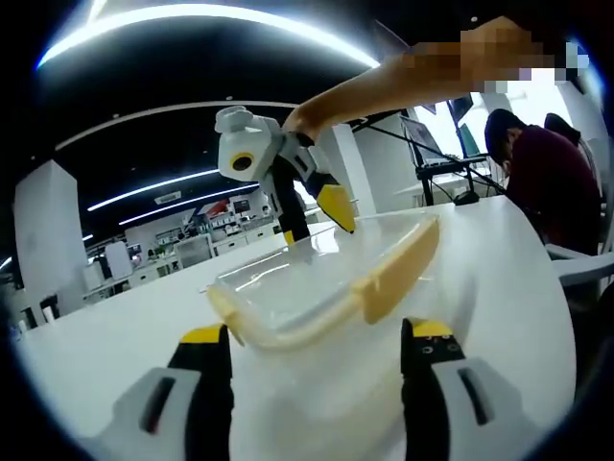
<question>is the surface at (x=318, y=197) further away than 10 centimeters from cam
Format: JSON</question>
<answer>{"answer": true}</answer>
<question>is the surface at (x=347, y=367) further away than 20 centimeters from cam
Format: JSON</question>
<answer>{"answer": false}</answer>
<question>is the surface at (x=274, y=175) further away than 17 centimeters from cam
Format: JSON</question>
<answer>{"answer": true}</answer>
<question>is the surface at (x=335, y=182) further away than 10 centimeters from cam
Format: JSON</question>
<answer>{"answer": true}</answer>
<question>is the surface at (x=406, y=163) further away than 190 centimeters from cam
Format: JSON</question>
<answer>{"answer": true}</answer>
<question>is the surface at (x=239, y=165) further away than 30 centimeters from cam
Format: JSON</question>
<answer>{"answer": false}</answer>
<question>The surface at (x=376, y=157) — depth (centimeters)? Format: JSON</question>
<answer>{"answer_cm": 490.4}</answer>
